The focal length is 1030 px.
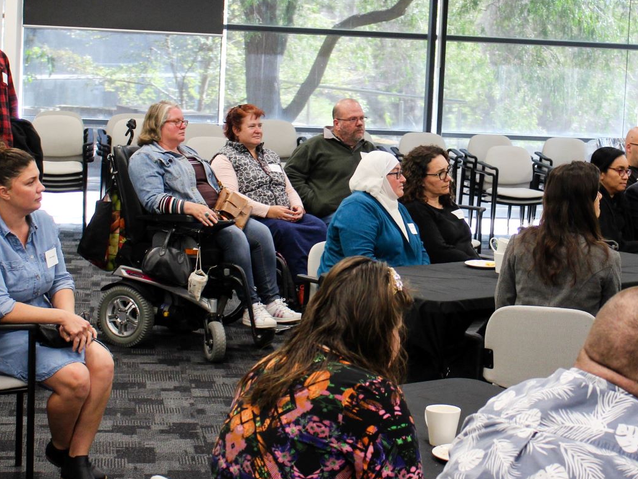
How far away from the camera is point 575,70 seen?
1057 centimetres

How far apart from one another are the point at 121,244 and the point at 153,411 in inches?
52.5

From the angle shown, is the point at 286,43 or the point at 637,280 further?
the point at 286,43

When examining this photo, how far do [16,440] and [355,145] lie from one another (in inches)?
139

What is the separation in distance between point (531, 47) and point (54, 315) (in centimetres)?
788

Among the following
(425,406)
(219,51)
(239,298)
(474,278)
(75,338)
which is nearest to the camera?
(425,406)

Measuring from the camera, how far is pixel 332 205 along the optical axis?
6664mm

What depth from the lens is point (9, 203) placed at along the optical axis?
11.9 ft

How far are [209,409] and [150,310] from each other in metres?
1.12

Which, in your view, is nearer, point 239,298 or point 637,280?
point 637,280

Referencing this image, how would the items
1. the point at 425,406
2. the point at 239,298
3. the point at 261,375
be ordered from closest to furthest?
the point at 261,375 < the point at 425,406 < the point at 239,298

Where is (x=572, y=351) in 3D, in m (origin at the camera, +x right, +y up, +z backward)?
(0.83, -0.37, -3.32)

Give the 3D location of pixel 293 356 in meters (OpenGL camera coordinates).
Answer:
(-0.05, -0.23, -2.06)

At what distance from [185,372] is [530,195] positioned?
448 cm

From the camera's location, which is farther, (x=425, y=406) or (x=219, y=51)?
(x=219, y=51)

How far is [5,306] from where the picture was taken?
3.56m

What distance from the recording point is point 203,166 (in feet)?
19.8

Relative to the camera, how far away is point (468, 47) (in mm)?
10446

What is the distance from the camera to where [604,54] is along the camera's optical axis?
10.5 m

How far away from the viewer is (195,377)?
5.20m

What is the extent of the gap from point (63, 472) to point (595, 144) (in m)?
7.96

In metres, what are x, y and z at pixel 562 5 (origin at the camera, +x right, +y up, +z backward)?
(2.49, 2.40, -10.39)

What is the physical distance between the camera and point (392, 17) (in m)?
10.3
